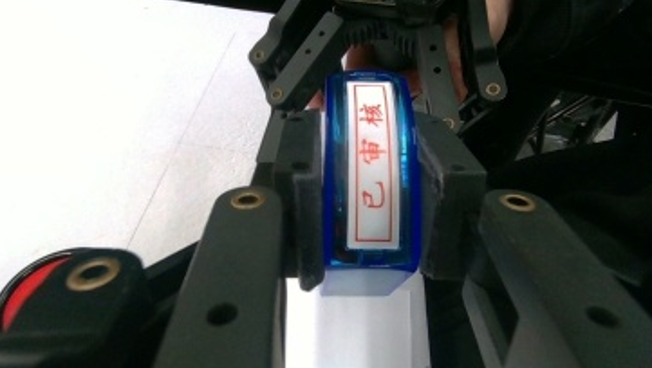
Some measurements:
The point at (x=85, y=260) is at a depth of 0.066m.
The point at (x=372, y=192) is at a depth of 0.097m.
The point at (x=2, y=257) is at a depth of 0.245m.
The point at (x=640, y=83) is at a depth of 0.321m.
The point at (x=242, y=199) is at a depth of 0.082m.
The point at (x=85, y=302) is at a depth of 0.057m.
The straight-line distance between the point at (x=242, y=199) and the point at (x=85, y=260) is 0.030m.
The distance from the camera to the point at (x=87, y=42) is 0.406m.
